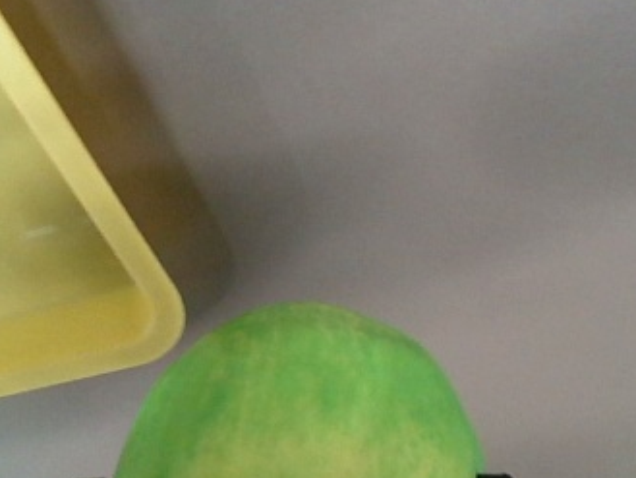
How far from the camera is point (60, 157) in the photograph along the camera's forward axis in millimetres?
268

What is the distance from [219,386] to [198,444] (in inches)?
0.45

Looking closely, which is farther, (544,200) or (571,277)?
(571,277)

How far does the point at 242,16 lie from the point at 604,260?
7.17 inches

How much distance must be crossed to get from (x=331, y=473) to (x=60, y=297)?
0.837 feet

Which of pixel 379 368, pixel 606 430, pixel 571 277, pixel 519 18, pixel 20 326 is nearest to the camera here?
pixel 379 368

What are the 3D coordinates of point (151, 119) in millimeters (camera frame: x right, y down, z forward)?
(-64, -46, 290)

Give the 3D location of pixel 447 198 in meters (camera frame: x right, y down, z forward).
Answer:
(0.053, -0.017, 0.304)

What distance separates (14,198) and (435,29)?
0.607ft

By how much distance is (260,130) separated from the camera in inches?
11.42

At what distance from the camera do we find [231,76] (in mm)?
277

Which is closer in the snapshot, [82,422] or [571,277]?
[571,277]

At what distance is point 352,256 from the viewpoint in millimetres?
326

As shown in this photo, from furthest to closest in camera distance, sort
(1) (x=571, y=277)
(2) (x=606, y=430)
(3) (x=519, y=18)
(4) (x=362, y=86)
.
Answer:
(2) (x=606, y=430) → (1) (x=571, y=277) → (4) (x=362, y=86) → (3) (x=519, y=18)

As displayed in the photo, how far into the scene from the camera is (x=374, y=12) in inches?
10.17

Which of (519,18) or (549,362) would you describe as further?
(549,362)

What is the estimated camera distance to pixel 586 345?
0.350m

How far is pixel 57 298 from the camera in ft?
1.144

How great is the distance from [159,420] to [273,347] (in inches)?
0.95

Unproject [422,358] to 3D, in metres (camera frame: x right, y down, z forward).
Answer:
(0.022, 0.025, 0.156)

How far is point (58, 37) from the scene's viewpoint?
272 millimetres

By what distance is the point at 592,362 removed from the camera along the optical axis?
0.357m

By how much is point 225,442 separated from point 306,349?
24 millimetres
